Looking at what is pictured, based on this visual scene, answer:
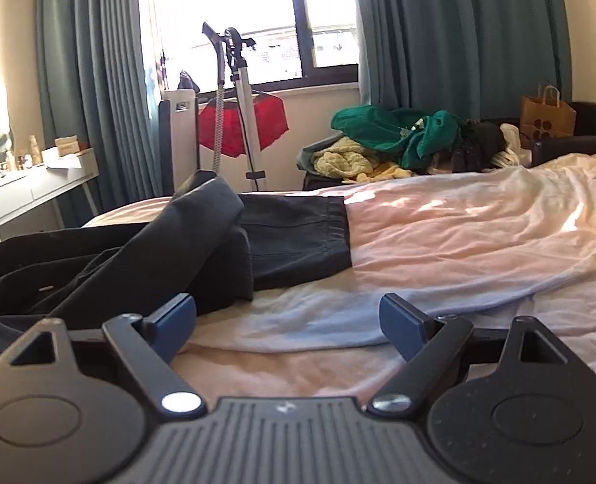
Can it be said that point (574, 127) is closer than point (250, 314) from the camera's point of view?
No

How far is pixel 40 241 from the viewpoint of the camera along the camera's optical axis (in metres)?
0.44

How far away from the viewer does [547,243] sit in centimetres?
46.2

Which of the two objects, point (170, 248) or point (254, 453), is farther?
point (170, 248)

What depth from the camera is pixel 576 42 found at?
4.447 feet

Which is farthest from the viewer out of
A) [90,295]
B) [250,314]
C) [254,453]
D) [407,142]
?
[407,142]

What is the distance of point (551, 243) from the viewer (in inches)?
18.13

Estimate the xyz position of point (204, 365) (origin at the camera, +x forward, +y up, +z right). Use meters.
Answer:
(0.336, -0.125, -0.092)

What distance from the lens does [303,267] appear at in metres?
0.47

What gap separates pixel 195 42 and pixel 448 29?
4.676 ft

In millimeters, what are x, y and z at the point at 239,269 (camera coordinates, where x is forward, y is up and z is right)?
(459, -36, -75)

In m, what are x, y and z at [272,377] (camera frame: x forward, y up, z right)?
(0.317, -0.126, -0.023)

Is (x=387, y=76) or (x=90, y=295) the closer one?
(x=90, y=295)

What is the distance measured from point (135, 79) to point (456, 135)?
1614mm

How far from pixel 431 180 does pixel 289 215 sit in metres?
0.31

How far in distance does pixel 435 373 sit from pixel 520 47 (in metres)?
2.16

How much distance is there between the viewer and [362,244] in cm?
55.5

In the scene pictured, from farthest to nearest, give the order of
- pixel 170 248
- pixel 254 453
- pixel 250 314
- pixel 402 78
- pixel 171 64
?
pixel 171 64
pixel 402 78
pixel 250 314
pixel 170 248
pixel 254 453

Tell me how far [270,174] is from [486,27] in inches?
56.97

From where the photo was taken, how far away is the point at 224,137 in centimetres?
145.6

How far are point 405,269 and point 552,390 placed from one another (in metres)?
0.41

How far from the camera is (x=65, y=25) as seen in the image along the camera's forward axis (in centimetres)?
151.8

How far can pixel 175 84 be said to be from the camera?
191.7cm
